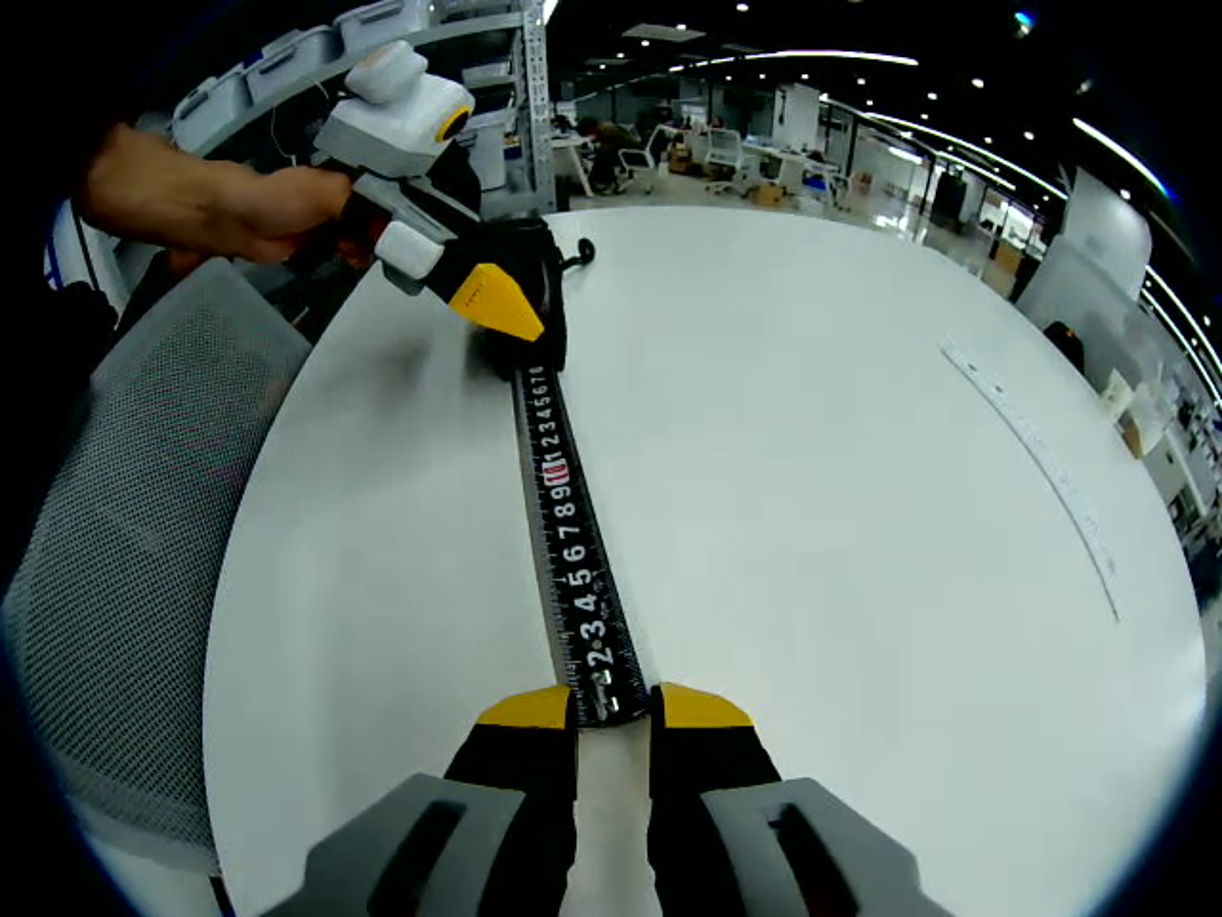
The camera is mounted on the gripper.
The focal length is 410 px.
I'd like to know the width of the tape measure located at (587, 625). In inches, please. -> roughly 1.0 inches
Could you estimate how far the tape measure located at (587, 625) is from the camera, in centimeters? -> 12.3 centimeters or so.
